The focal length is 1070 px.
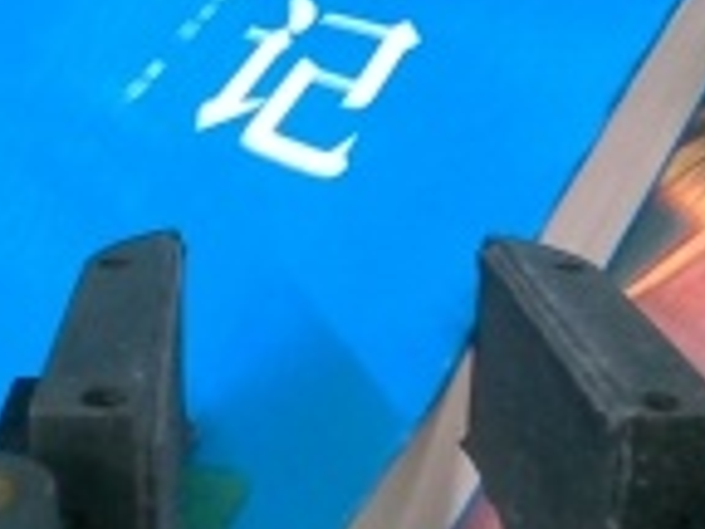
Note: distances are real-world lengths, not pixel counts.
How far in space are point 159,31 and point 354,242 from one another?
0.193 feet

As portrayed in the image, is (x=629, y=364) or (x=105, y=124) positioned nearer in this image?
(x=629, y=364)

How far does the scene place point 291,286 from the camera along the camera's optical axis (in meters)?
0.103

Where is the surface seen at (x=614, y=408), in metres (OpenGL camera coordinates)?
(0.017, -0.009, -0.072)

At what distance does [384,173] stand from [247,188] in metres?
0.016

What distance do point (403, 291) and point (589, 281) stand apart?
0.019 m

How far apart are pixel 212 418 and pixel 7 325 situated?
1.17 inches

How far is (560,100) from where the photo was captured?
11.0 cm

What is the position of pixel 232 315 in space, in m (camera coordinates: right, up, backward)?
(-0.012, -0.005, -0.102)

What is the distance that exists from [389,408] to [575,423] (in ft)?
0.067

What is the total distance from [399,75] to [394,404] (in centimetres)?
4.5

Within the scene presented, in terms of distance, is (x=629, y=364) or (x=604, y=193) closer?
(x=629, y=364)

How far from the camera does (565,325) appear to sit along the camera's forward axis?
8.2 centimetres

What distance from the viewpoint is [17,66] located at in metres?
0.152

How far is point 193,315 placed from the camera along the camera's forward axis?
103 mm

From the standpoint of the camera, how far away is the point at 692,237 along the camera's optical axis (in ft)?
0.494

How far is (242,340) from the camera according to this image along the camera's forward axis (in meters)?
0.100

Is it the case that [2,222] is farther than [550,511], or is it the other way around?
[2,222]

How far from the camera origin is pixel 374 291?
3.94 inches

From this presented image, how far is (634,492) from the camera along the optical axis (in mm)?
73

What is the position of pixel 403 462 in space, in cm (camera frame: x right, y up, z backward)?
(0.4, -1.7, -9.3)
